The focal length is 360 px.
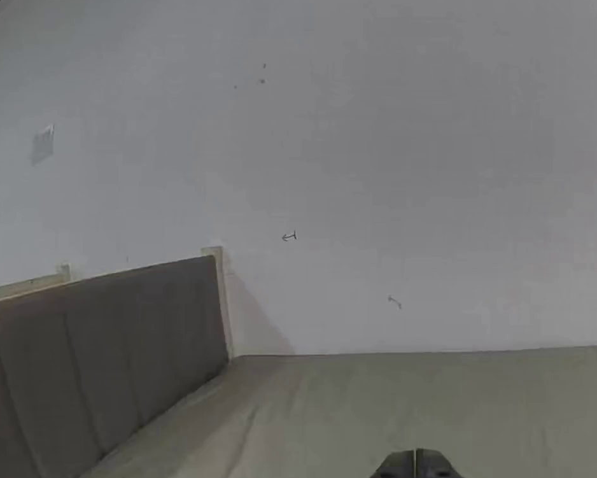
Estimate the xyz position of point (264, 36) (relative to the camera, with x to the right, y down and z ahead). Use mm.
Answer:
(-165, -721, 1206)

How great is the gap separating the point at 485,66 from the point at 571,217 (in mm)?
556

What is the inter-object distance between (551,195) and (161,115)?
140.8 cm

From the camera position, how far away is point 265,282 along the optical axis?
1.227 metres

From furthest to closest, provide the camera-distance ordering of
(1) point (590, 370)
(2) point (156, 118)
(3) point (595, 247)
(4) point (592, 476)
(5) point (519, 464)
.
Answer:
(2) point (156, 118) → (3) point (595, 247) → (1) point (590, 370) → (5) point (519, 464) → (4) point (592, 476)

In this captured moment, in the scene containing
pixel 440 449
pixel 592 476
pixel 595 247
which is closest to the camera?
pixel 592 476

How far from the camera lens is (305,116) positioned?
1.163 metres

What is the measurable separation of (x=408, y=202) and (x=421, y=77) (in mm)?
403

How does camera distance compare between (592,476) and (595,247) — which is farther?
(595,247)

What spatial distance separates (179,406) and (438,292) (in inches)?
32.10

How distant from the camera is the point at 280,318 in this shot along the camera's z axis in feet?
3.975

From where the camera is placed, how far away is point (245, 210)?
4.074 feet

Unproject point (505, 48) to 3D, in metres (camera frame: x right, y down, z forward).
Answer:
(0.595, -0.645, 0.936)

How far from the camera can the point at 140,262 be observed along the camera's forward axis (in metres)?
1.403

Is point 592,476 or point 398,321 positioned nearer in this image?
point 592,476

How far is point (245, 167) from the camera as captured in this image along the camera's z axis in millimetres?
1237

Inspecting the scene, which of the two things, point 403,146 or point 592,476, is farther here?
point 403,146

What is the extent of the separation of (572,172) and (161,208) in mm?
1424

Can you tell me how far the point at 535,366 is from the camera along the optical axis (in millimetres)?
785

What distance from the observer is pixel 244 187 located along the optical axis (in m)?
1.241

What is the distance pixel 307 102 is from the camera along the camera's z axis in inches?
45.62

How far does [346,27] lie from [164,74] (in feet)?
2.367

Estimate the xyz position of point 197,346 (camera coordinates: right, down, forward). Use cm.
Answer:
(-31.5, 30.5, 104.9)
